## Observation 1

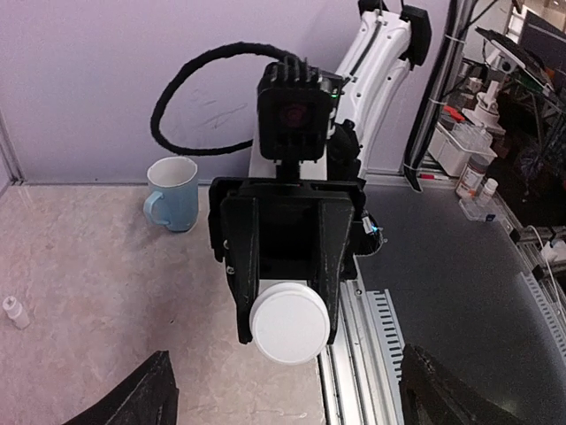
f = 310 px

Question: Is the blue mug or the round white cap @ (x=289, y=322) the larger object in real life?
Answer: blue mug

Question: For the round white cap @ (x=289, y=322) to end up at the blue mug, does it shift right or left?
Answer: left

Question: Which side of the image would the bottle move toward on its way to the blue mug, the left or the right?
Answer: left

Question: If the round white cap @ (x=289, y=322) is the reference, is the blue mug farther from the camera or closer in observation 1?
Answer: farther

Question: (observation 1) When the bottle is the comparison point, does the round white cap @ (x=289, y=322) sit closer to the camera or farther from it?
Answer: closer

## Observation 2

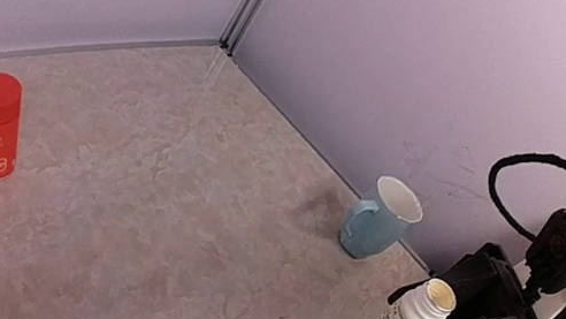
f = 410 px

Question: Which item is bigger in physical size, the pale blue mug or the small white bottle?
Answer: pale blue mug

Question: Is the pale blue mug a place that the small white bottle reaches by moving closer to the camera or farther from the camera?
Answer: farther

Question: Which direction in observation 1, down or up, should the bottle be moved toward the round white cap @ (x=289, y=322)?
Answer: down

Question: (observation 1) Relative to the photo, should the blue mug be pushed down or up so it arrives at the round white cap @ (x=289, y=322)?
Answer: down

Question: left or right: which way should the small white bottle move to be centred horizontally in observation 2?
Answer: left

